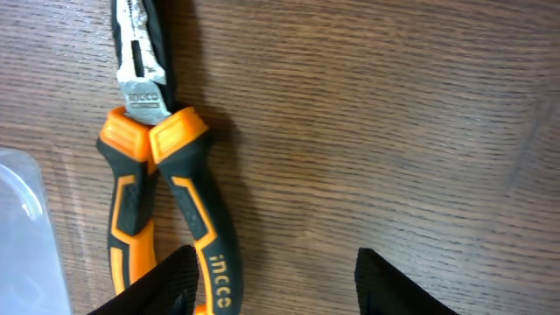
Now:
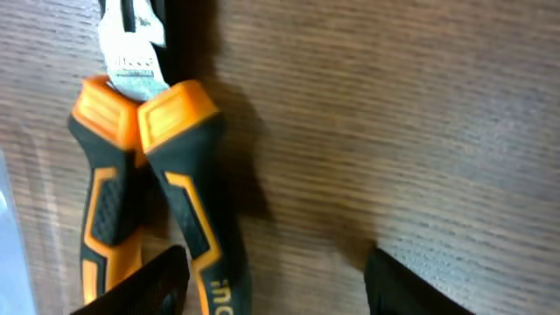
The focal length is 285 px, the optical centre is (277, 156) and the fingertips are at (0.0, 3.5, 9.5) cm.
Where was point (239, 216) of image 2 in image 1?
[229, 207]
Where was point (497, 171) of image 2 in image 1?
[421, 161]
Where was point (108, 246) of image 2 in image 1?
[129, 235]
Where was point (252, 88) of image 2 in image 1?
[232, 109]
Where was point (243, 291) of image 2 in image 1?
[236, 265]
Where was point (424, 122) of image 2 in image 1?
[363, 128]
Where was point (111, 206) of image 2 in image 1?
[131, 205]
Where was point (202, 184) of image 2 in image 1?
[200, 184]
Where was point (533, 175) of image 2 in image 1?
[448, 163]
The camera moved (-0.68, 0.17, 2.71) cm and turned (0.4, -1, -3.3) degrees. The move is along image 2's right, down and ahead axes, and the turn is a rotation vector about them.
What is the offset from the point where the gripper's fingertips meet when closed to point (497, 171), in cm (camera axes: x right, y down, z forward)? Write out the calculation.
In image 1: (421, 161)
Lens distortion: small
Without the rotation = (421, 161) rotated by (-0.4, 1, 3.3) degrees = (427, 172)
Shift in x = 427 − 497 = -70 px
Pixels from centre = 427 − 277 = 150 px
Depth = (focal length × move right − pixels from centre × move ahead) / shift = (285 × (-0.68) − 150 × 2.71) / (-70) = (-193.8 − 406.5) / (-70) = -600.3 / (-70) = 8.6 cm
Right of the camera = (x − centre x) × depth / focal length = (497 − 277) × 8.6 / 285 = 6.6 cm
Down from the camera = (y − centre y) × depth / focal length = (171 − 156) × 8.6 / 285 = 0.5 cm
From the fingertips = (right, down, depth) − fingertips = (6.6, 0.5, 8.6) − (0.0, 3.5, 9.5) = (6.6, -3.0, -0.9) cm
Between the fingers? no
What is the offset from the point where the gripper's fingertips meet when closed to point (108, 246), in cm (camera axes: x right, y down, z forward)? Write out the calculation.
In image 1: (129, 235)
Lens distortion: small
Without the rotation = (129, 235) rotated by (-0.4, 1, 3.3) degrees = (131, 228)
Shift in x = 131 − 108 = 23 px
Pixels from centre = 131 − 277 = -146 px
Depth = (focal length × move right − pixels from centre × move ahead) / shift = (285 × (-0.68) − (-146) × 2.71) / 23 = (-193.8 − (-395.66)) / 23 = 201.86 / 23 = 8.8 cm
Right of the camera = (x − centre x) × depth / focal length = (108 − 277) × 8.8 / 285 = -5.2 cm
Down from the camera = (y − centre y) × depth / focal length = (246 − 156) × 8.8 / 285 = 2.8 cm
From the fingertips = (right, down, depth) − fingertips = (-5.2, 2.8, 8.8) − (0.0, 3.5, 9.5) = (-5.2, -0.7, -0.7) cm
Between the fingers? no
